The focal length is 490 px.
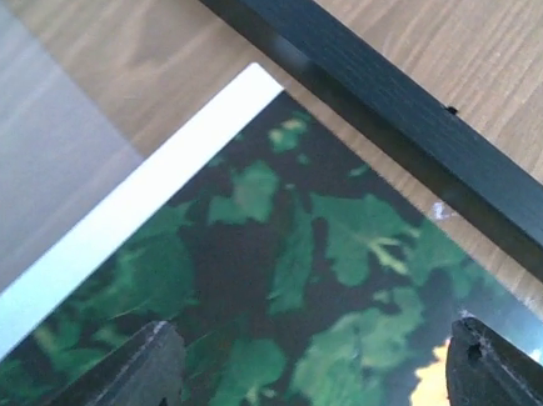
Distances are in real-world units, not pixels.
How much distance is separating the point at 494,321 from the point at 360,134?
89 millimetres

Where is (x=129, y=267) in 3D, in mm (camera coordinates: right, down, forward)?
(-50, 23, 181)

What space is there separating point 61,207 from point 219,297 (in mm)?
66

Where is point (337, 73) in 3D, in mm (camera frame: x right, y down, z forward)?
(24, -48, 177)

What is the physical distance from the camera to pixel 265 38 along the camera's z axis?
0.189m

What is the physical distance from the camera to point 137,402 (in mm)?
79

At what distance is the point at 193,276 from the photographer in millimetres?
181

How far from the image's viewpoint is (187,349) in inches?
6.95

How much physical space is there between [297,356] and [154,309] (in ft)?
0.174

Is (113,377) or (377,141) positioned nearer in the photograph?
(113,377)

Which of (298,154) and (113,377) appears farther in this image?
(298,154)

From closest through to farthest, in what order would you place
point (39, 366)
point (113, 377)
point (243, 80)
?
point (113, 377), point (39, 366), point (243, 80)

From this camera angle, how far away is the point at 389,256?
7.32 inches

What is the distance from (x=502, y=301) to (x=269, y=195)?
0.098m

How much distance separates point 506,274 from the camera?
0.187 m

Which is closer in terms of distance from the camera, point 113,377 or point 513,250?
point 113,377

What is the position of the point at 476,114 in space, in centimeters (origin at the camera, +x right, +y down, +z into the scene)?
(8.6, -3.7, 19.9)

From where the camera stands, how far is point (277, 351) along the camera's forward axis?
178 mm

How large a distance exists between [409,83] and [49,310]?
15.2 cm

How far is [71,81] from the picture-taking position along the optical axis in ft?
0.637

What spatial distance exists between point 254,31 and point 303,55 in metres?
0.025

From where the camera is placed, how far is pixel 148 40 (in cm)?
19.9

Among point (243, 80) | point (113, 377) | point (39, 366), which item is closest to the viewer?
point (113, 377)
